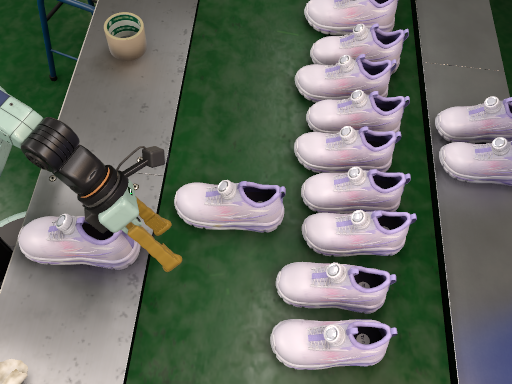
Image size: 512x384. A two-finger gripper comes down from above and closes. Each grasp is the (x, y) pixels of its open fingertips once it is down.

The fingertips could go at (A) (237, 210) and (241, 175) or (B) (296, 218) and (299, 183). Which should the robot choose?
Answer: A

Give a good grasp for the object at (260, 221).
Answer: [[262, 194], [289, 195]]

